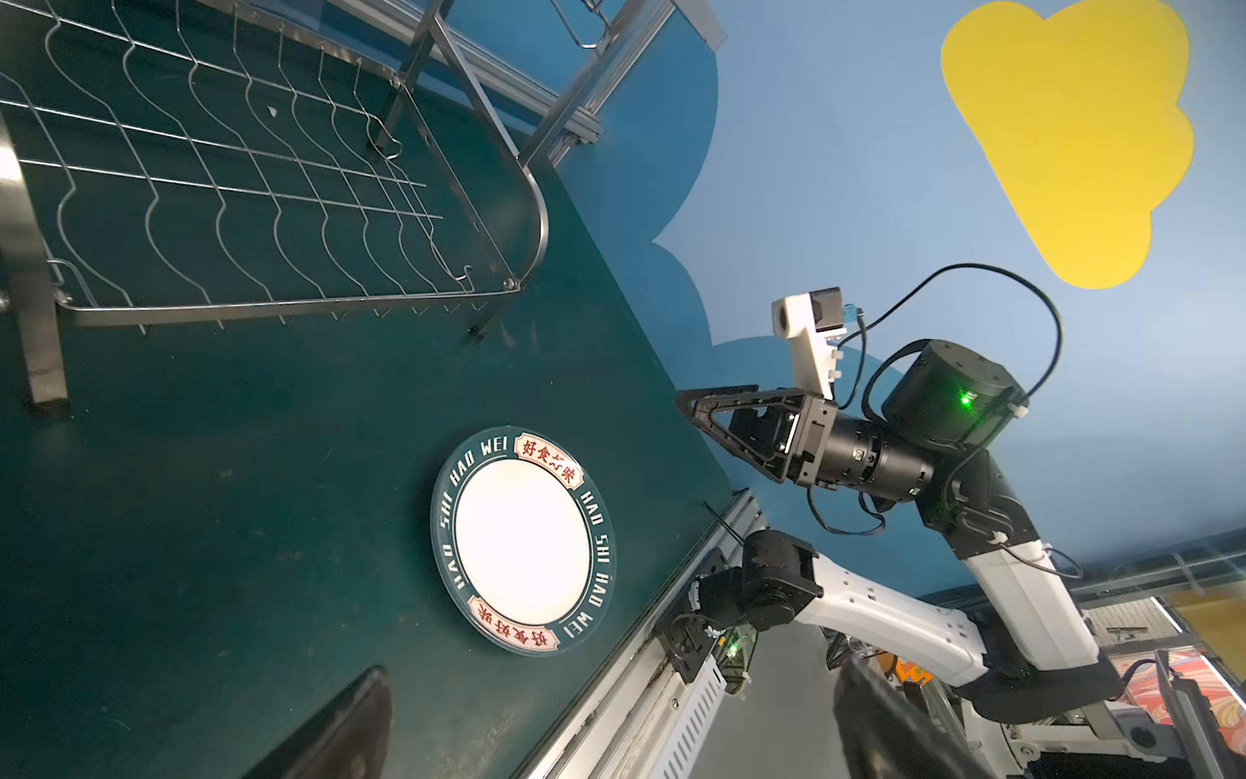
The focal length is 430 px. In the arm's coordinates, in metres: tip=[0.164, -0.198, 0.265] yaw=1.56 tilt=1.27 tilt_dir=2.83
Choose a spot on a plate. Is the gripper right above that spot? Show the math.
Plate: pixel (521, 520)
Where the gripper would land: (285, 765)
Gap right in the picture ≈ 0.120 m
Gap up in the picture ≈ 0.176 m
Picture right, in the arm's axes = (cos(yaw), sin(yaw)) = (cos(1.56), sin(1.56)) = (0.011, 1.000)
Picture up, in the arm's axes = (-sin(yaw), cos(yaw)) = (-1.000, 0.011)
Move = gap right · picture right + gap up · picture up = 0.120 · (0.011, 1.000) + 0.176 · (-1.000, 0.011) = (-0.175, 0.122) m
New position = tip + move = (0.164, -0.198) + (-0.175, 0.122) = (-0.011, -0.076) m
Length of the move = √((-0.175)² + 0.122²) = 0.213 m
Lined up (within 0.02 m)? 0.213 ≥ 0.02, so no
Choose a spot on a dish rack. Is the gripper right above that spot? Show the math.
Dish rack: pixel (214, 190)
Where the gripper would land: (285, 765)
Gap right in the picture ≈ -0.186 m
Gap up in the picture ≈ 0.329 m
Picture right, in the arm's axes = (cos(yaw), sin(yaw)) = (cos(1.56), sin(1.56)) = (0.011, 1.000)
Picture up, in the arm's axes = (-sin(yaw), cos(yaw)) = (-1.000, 0.011)
Move = gap right · picture right + gap up · picture up = -0.186 · (0.011, 1.000) + 0.329 · (-1.000, 0.011) = (-0.331, -0.182) m
New position = tip + move = (0.164, -0.198) + (-0.331, -0.182) = (-0.167, -0.380) m
Length of the move = √((-0.331)² + (-0.182)²) = 0.378 m
Lined up (within 0.02 m)? 0.378 ≥ 0.02, so no
